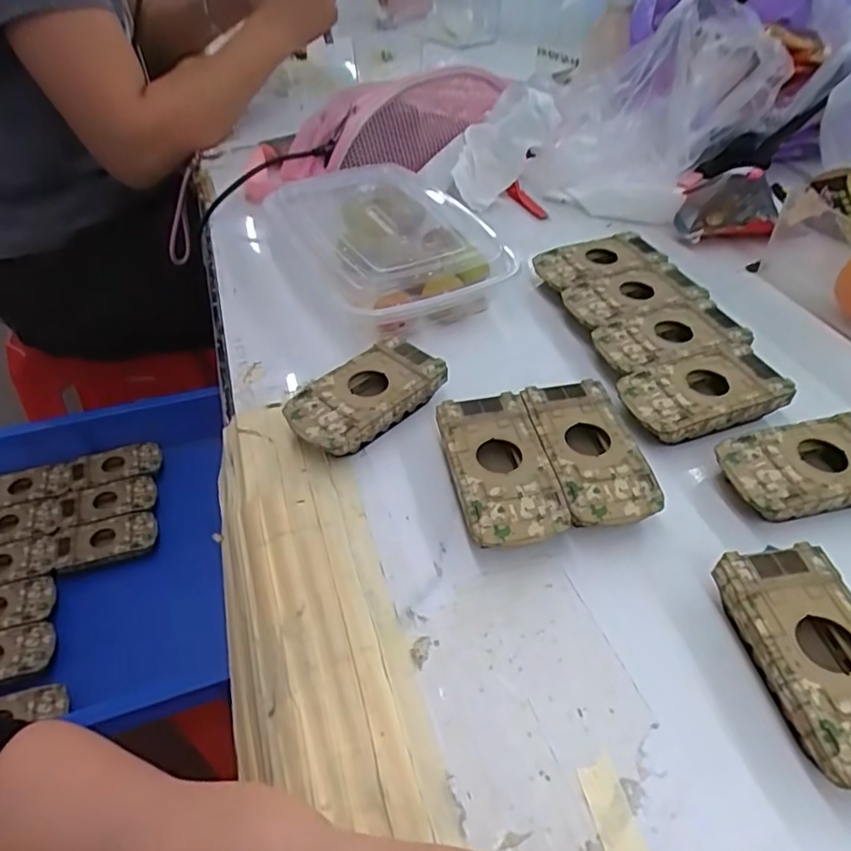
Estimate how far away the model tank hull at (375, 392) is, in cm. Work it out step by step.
Endpoints: (300, 438), (428, 354)
Real size ≈ 9.4 cm
Apparent size = √((428 − 300)² + (438 − 354)²) = 153 px
Focal length ≈ 610 px
Distance = focal length × real size / apparent size = 610 × 9.4 / 153 = 37.5 cm
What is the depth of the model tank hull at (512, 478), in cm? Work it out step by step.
Endpoints: (478, 399), (526, 543)
Real size ≈ 8.2 cm
Apparent size = √((526 − 478)² + (543 − 399)²) = 152 px
Distance = focal length × real size / apparent size = 610 × 8.2 / 152 = 32.9 cm
